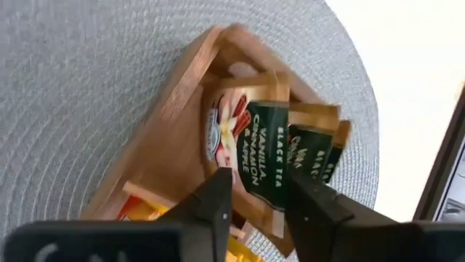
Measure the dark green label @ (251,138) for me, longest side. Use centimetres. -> 4.1
